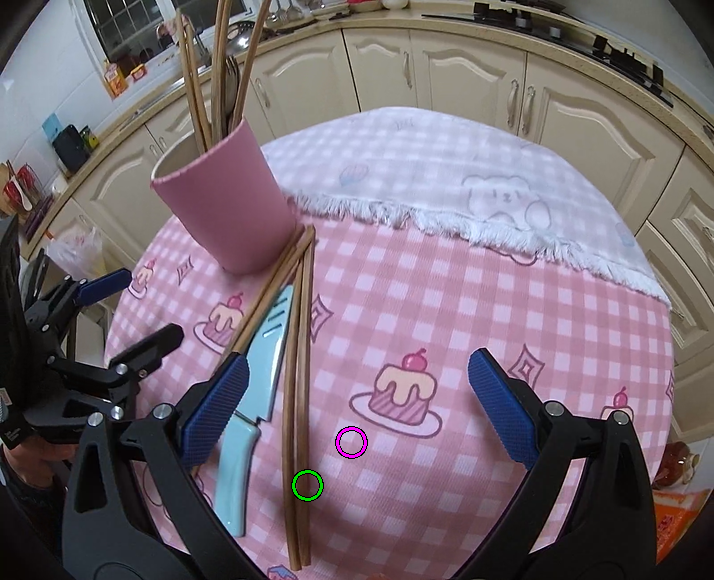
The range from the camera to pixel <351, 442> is 13.9 centimeters.
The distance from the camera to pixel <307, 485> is 12.7 centimeters.
